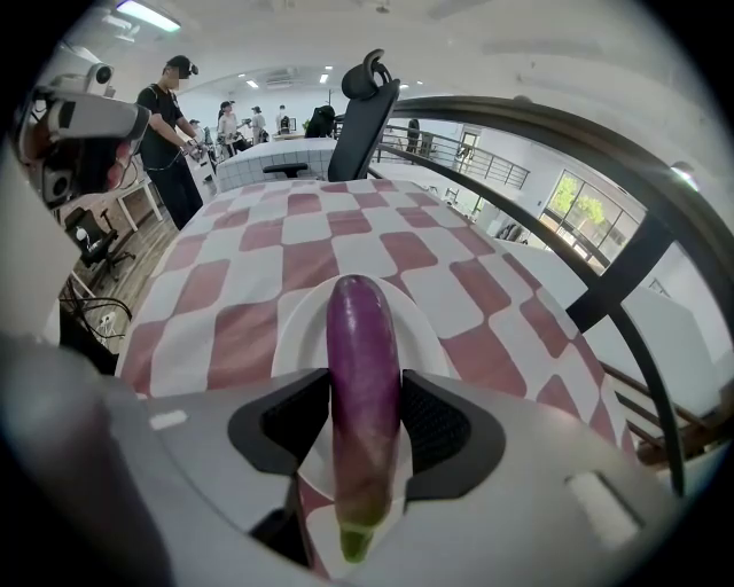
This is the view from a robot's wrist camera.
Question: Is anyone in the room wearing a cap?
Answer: Yes, the person standing at the left is wearing a dark cap.

Question: Relative to the camera, is the long purple eggplant @ (362, 401) farther off than the white plate @ (302, 334)? Yes or no?
Answer: no

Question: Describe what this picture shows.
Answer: A gripper holds a long purple eggplant above a white plate on a red-and-white checkered tablecloth, with people, office chairs and a railing in a bright room behind it.

